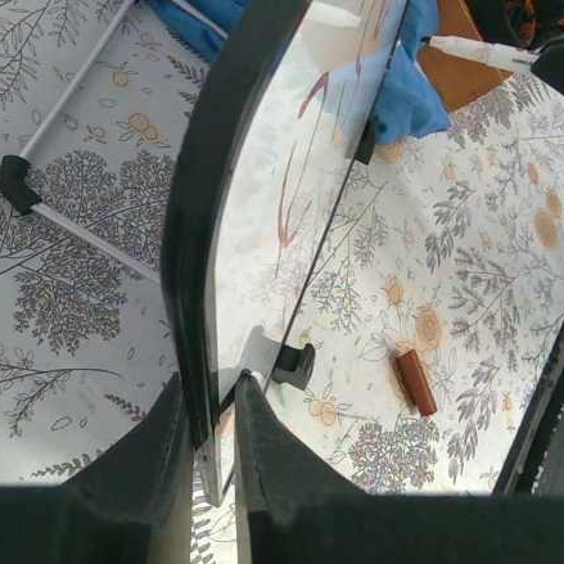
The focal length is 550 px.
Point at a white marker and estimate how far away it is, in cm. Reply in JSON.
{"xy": [510, 58], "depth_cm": 25.8}
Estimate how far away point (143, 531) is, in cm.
4.4
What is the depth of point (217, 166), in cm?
7.0
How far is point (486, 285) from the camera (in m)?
0.426
